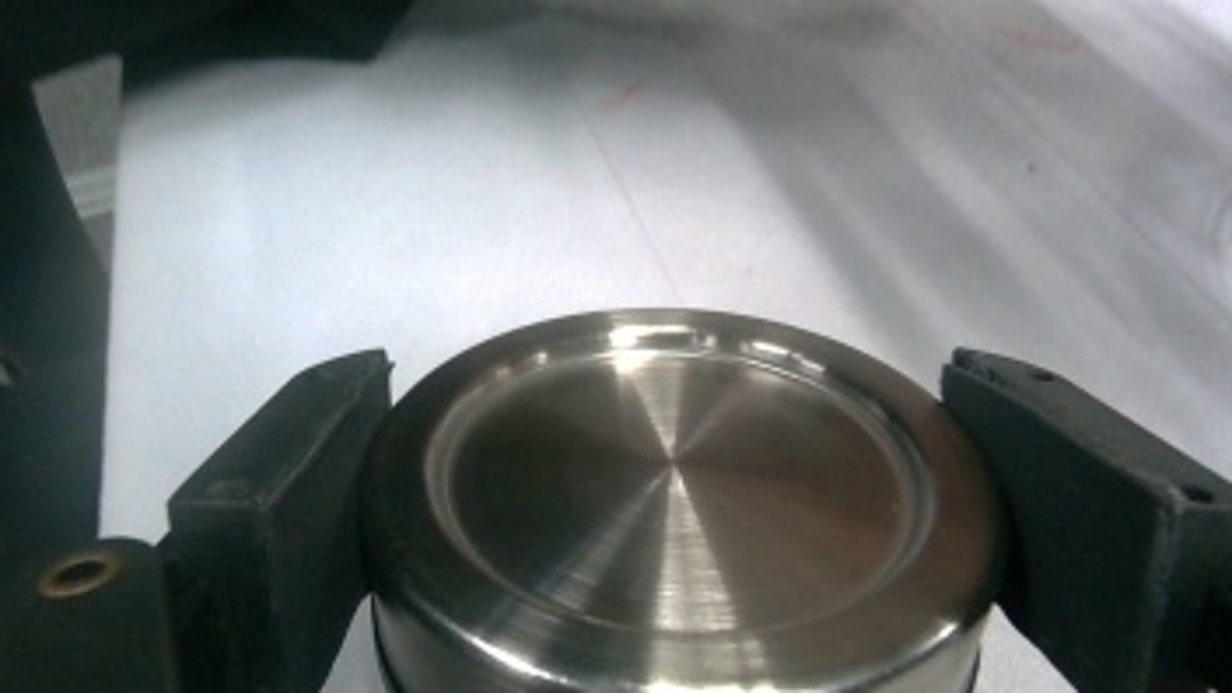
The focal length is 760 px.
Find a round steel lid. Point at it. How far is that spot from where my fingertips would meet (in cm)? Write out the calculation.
Where the fingertips would meet: pixel (657, 397), depth: about 11.2 cm
Round steel lid: pixel (684, 519), depth: about 7.6 cm
Ahead = object depth - fingertip depth = 7.6 - 11.2 = -3.6 cm
Right of the fingertips: about 0.0 cm
Down from the fingertips: about 1.0 cm
Distance = sqrt(ahead^2 + right^2 + down^2) = sqrt((-3.6)^2 + 0.0^2 + 1.0^2) = 3.7 cm
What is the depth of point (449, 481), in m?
0.079
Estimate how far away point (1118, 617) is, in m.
0.066
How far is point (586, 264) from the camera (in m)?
0.154
